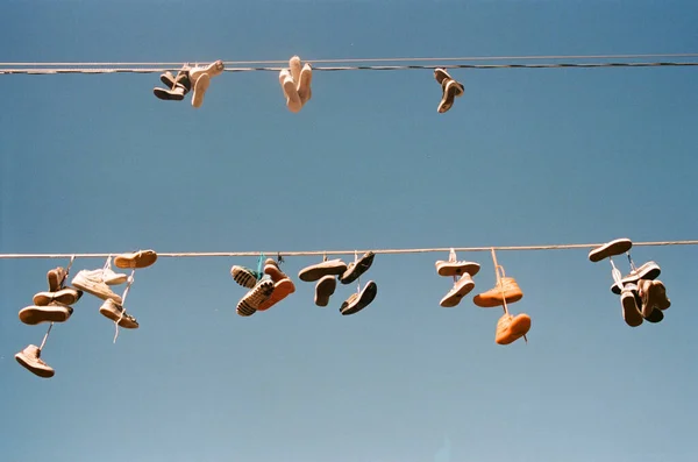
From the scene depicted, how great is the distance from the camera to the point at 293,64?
4.85m

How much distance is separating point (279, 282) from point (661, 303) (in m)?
3.27

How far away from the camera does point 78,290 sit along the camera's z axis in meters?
4.70

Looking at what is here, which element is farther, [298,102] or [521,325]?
[298,102]

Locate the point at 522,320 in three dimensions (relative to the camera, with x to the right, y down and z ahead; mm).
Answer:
(1379, 710, 4145)

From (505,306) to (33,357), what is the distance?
4099 millimetres

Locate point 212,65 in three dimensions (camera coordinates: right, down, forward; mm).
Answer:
(-1213, -1466, 4637)

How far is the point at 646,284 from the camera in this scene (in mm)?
4395

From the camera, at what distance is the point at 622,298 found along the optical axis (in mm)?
4496

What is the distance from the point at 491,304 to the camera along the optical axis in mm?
4652

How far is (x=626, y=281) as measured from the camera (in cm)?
460

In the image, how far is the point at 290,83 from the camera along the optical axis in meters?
4.84

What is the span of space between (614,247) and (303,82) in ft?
10.00

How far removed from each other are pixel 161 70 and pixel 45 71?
2.82 ft

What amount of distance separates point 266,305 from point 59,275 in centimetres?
186

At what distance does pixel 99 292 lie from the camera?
448 centimetres

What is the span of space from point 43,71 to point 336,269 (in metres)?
2.81

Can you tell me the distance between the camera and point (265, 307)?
15.5 feet

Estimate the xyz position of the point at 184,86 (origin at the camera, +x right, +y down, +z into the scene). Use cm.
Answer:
(-159, -140, 506)
